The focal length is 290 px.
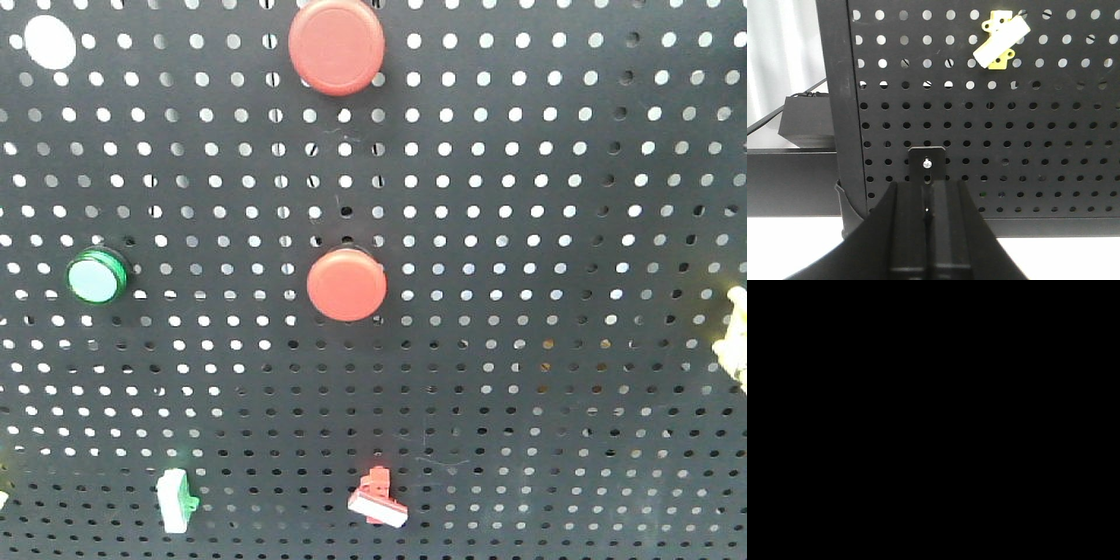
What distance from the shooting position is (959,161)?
0.761 ft

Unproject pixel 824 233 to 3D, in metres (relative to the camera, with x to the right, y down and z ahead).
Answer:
(-0.095, 0.100, 0.271)

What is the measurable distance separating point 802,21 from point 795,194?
2.454 ft

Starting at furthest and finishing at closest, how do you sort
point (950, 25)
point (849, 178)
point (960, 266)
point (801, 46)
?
point (801, 46) → point (849, 178) → point (950, 25) → point (960, 266)

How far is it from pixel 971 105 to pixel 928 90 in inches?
1.41

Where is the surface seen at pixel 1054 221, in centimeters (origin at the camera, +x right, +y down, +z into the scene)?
(11.1, 8.2, 25.2)

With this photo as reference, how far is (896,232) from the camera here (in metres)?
0.080

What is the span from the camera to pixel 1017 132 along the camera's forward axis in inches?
8.72

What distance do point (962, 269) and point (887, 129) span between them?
0.537 ft

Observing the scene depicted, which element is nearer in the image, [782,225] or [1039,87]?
[1039,87]

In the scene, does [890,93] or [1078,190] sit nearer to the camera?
[890,93]

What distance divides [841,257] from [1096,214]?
25.2 cm

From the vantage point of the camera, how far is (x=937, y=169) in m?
0.232

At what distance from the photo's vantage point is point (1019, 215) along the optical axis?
0.250 metres

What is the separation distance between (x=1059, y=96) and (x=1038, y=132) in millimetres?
31

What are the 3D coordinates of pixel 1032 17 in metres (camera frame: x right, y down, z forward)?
(0.070, -0.072, 0.191)

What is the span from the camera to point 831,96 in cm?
21.2

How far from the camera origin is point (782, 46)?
91.6 cm

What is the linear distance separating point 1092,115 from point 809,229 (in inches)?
10.44

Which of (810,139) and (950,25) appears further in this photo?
(810,139)

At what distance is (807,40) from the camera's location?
2.937ft

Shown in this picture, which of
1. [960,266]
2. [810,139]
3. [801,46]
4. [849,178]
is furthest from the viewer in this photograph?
[801,46]

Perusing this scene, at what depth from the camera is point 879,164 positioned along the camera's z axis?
234 millimetres
